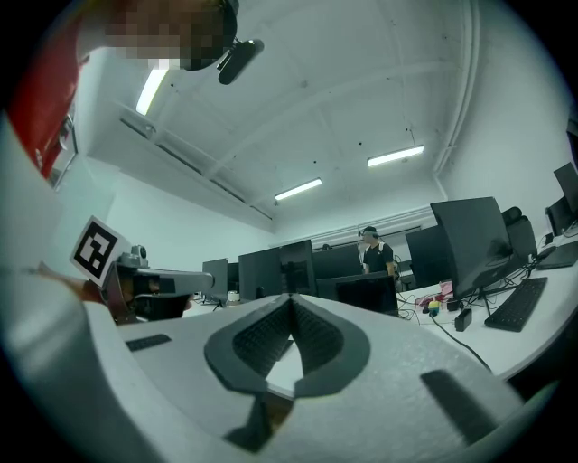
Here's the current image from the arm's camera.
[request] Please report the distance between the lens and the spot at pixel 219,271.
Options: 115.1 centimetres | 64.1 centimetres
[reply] 115.1 centimetres
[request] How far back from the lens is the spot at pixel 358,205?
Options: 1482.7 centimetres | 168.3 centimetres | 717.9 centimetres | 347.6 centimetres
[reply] 347.6 centimetres
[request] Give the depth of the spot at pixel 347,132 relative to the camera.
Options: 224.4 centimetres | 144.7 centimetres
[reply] 224.4 centimetres
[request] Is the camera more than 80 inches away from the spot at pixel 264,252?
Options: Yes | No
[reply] No
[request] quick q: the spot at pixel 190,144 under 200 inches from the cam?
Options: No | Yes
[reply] Yes
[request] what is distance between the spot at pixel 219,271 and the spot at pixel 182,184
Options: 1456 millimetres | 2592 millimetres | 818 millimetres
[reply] 2592 millimetres
